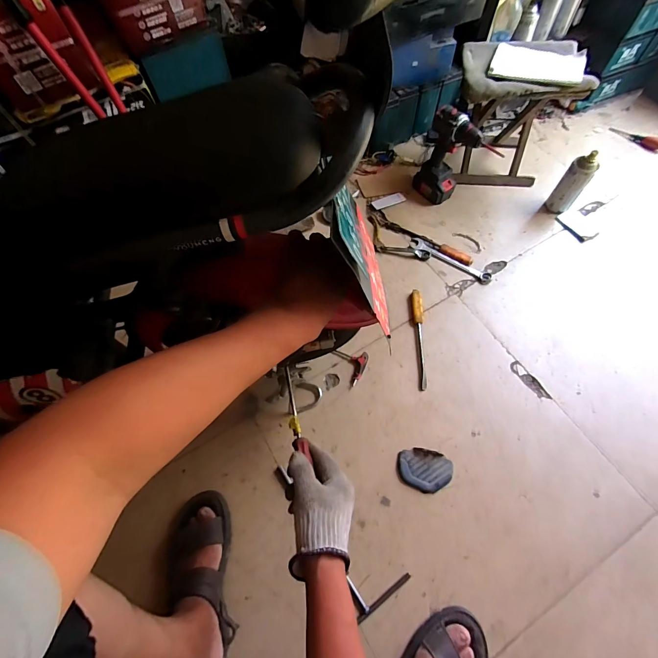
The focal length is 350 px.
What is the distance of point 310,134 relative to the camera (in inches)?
12.45

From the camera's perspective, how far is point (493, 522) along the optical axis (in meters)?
0.679

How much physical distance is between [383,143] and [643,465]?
3.579ft

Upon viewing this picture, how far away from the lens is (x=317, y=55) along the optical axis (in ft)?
3.811

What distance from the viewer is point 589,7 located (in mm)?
1137

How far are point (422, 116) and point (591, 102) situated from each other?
2.022ft

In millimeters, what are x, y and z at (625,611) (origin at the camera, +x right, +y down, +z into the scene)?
(534, 509, 623)

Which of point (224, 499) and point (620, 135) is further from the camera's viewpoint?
point (620, 135)

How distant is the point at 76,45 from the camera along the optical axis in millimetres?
827

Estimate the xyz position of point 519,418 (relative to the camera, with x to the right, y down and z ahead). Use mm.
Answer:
(415, 196, 754)

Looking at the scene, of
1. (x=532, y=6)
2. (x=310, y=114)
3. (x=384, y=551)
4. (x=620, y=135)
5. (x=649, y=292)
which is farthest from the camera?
(x=620, y=135)

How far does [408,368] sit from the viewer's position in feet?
2.692

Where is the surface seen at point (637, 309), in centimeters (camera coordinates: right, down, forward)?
(77.8, -5.0, 87.4)

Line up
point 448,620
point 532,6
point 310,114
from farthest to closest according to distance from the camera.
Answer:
point 532,6, point 448,620, point 310,114

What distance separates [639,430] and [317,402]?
694 mm

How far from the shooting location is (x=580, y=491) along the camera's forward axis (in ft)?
2.269

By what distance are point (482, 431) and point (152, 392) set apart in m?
0.701

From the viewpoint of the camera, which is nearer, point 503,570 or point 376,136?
point 503,570

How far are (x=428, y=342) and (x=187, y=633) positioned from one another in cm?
70.0

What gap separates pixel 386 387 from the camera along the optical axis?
803 mm

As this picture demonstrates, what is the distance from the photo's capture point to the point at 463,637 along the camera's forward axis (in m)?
0.574

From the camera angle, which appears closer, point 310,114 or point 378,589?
point 310,114

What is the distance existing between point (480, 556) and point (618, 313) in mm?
695
